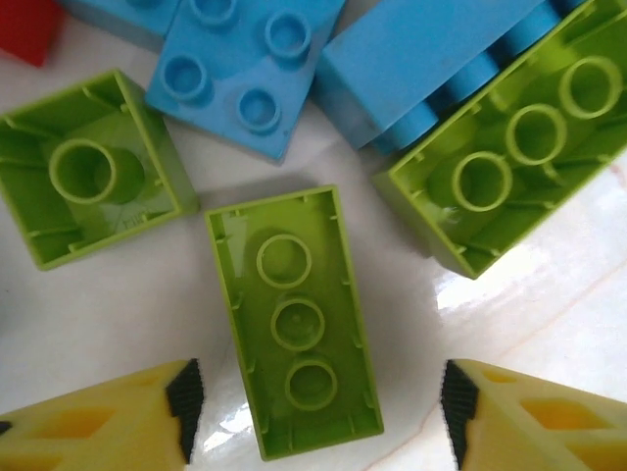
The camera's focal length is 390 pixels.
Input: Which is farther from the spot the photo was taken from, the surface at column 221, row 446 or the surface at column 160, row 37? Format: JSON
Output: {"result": "surface at column 221, row 446"}
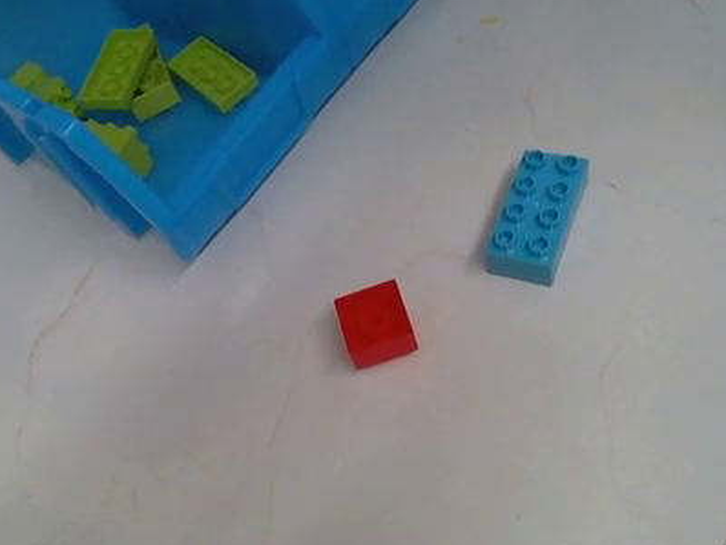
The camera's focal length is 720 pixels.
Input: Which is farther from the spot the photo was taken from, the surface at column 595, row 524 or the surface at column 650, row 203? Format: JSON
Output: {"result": "surface at column 650, row 203"}
